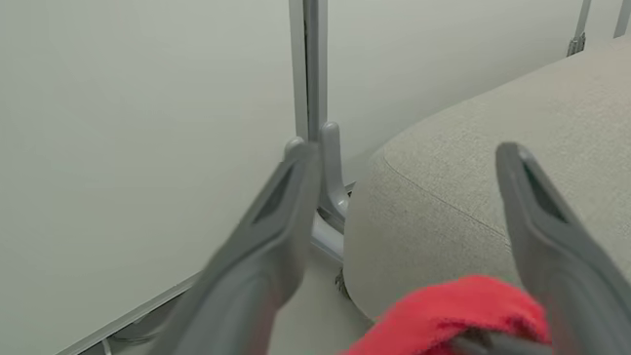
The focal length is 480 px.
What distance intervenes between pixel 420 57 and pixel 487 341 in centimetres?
87.0

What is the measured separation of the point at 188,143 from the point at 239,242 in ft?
2.089

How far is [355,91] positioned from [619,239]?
557 mm

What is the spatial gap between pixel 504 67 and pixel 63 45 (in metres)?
1.003

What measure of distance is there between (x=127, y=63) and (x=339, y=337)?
49.3 centimetres

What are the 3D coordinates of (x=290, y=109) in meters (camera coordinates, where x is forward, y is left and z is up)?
(0.791, 0.040, 0.110)

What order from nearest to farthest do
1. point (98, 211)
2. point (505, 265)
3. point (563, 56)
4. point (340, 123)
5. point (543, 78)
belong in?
point (505, 265) < point (98, 211) < point (543, 78) < point (340, 123) < point (563, 56)

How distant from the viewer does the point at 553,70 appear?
75.4 centimetres

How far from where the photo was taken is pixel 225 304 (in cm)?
7.4

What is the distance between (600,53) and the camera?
0.820 meters

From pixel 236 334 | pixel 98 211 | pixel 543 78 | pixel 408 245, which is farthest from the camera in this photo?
pixel 543 78

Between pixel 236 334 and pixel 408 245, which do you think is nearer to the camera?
pixel 236 334

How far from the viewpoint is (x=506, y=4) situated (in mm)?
1069

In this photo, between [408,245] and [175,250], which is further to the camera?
[175,250]

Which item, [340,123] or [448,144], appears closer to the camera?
[448,144]

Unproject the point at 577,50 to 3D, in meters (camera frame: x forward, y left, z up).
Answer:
(1.453, -0.879, 0.427)

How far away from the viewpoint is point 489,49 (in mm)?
1100

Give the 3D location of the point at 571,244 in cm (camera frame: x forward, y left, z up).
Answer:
(6.7, -3.8, -1.1)

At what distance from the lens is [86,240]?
0.669 m

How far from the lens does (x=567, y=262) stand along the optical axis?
0.216 feet

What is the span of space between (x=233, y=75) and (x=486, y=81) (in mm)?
722

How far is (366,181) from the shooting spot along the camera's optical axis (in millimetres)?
607

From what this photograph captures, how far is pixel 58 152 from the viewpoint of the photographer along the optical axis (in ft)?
1.961
